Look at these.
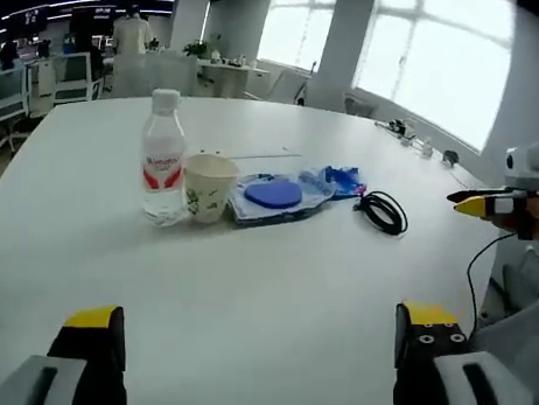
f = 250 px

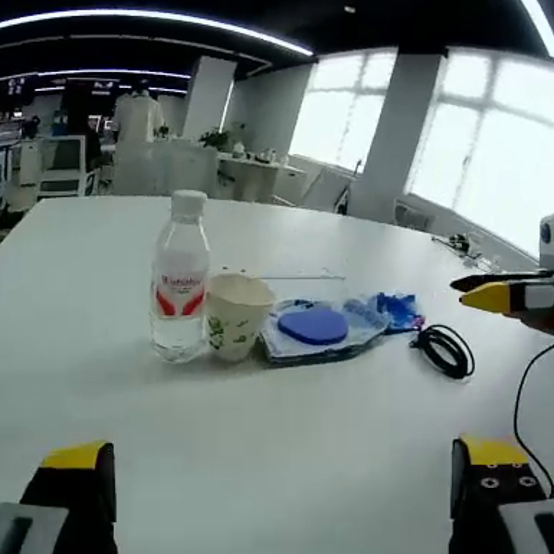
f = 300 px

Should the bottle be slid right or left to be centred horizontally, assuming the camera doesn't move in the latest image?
right
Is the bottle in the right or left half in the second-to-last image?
left
